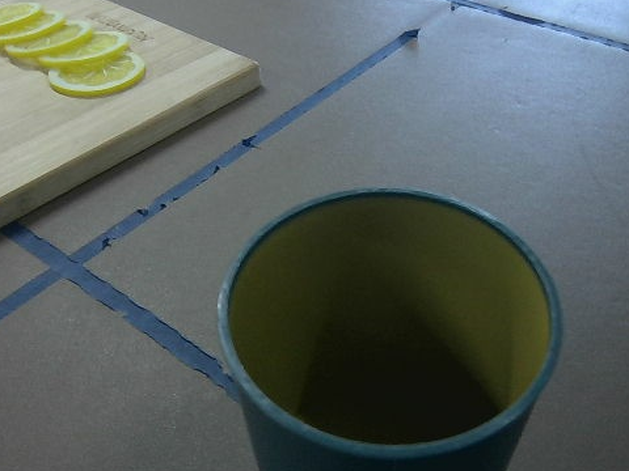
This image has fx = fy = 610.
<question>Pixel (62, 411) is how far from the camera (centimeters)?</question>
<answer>23.7</answer>
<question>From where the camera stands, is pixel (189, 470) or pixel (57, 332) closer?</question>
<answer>pixel (189, 470)</answer>
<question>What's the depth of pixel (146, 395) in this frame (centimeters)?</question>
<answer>24.1</answer>
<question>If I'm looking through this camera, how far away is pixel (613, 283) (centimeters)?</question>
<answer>27.6</answer>
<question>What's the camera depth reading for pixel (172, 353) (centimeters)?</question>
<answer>25.5</answer>
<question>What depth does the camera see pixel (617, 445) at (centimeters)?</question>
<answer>21.8</answer>
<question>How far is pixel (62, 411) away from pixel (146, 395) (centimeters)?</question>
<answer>3.1</answer>
